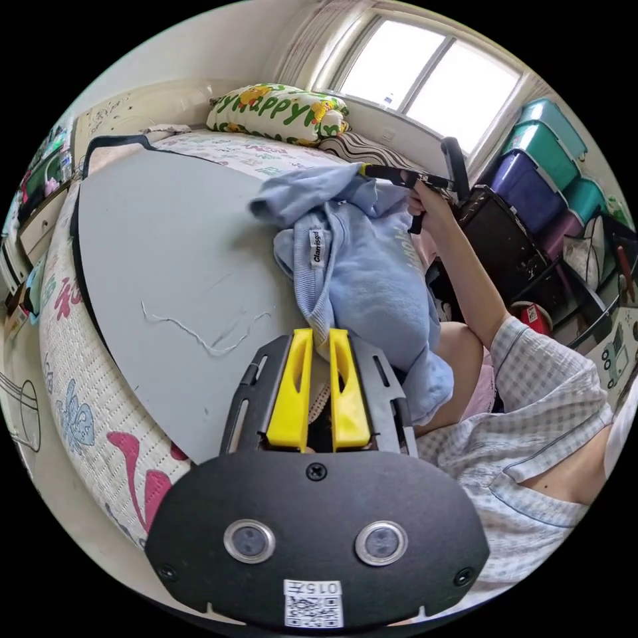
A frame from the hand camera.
Now find how far the surface at (228, 357) is from the surface at (255, 167). Measure in centimetres. Leave out the unit.
69.7

camera distance: the surface at (421, 419) less than the surface at (233, 233)?
Yes.

Work out how far the surface at (233, 233) is from the surface at (421, 419). Measure in centimetres. Leave out the unit.
38.1

How much is the distance from the surface at (216, 311) to the surface at (184, 401)? Measure in centimetres. Leave out the unit.
10.4

which is nearer, the surface at (216, 311) or the surface at (157, 357)
surface at (157, 357)

How much distance separates the camera from the surface at (184, 401)? Measure in centimetres. Leave out the unit.
13.7

